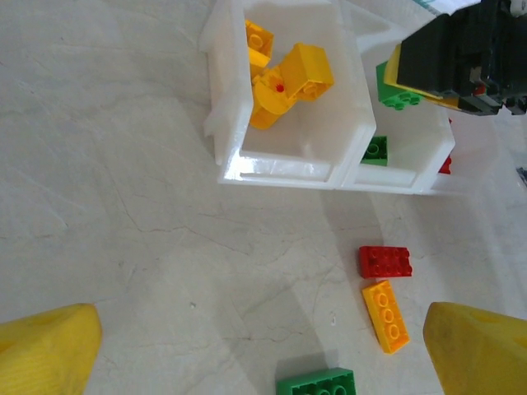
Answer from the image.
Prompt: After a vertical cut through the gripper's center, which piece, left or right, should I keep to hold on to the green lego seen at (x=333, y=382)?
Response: right

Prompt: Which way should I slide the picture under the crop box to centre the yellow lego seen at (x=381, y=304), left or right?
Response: left

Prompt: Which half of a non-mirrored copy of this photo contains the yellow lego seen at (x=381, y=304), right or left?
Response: right

